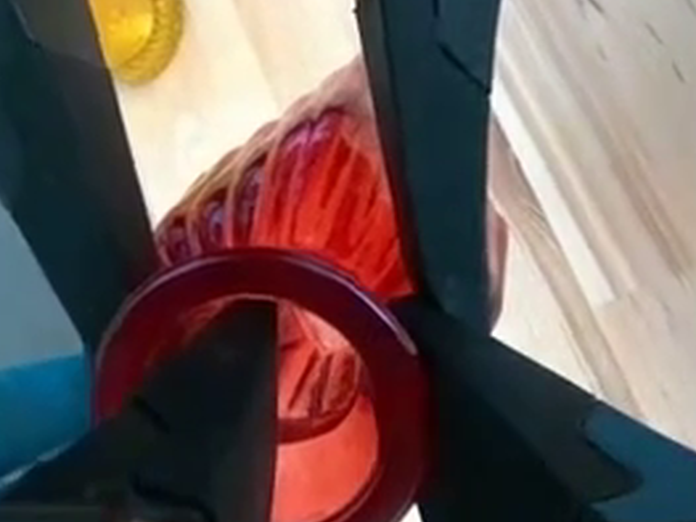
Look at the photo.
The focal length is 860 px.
Distance between the spot at pixel x=154, y=396 and the spot at pixel x=583, y=78 please
Report lengths in cm. Use a full sentence.
As the crow flies, the spot at pixel x=154, y=396 to the spot at pixel x=583, y=78 is 28.4 cm.

How far apart are the spot at pixel x=109, y=396 and the spot at pixel x=189, y=152 in real space, point to point (cm)? Use a full sentence.
Taking depth into account, the spot at pixel x=109, y=396 and the spot at pixel x=189, y=152 are 32.2 cm apart.

In this image, is the spot at pixel x=644, y=197 over 54 cm away from the camera? Reply YES or NO.
NO

how far the spot at pixel x=644, y=197 from the spot at pixel x=226, y=239
Report lengths in cm. Use a full sentence.
The segment joining the spot at pixel x=644, y=197 and the spot at pixel x=226, y=239 has a length of 24.1 cm.

The spot at pixel x=411, y=215 is how far from the camera (cm)? Use a full sentence.
The spot at pixel x=411, y=215 appears at a camera distance of 10.2 cm.

Is distance camera to the spot at pixel x=189, y=152 smaller than 54 cm? Reply YES or NO.
YES

